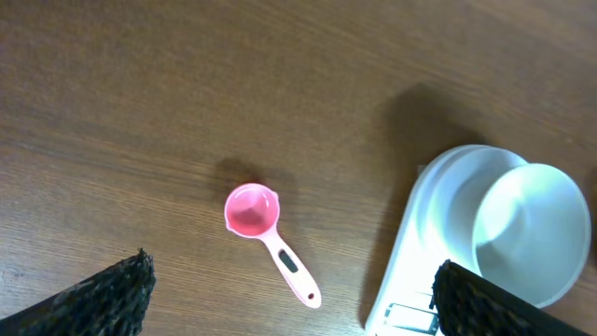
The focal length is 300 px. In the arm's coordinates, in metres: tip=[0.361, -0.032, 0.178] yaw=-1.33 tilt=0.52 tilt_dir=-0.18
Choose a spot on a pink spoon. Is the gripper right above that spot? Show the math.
Pink spoon: at (252, 209)
Spot straight below the gripper: (250, 208)
Error right in the picture ~ 0.002 m
Error up in the picture ~ -0.001 m
Picture right, in the arm's axes = (cos(yaw), sin(yaw)) = (cos(-1.33), sin(-1.33)) = (0.238, -0.971)
Picture up, in the arm's axes = (-sin(yaw), cos(yaw)) = (0.971, 0.238)
Move = error right * picture right + error up * picture up = 0.002 * (0.238, -0.971) + (-0.001) * (0.971, 0.238) = (0.000, -0.002) m
Goal = tip + move = (0.361, -0.032) + (0.000, -0.002) = (0.361, -0.034) m
Length of the move = sqrt(0.000**2 + (-0.002)**2) = 0.002 m
Lined up (within 0.02 m)? 0.002 < 0.02, so yes
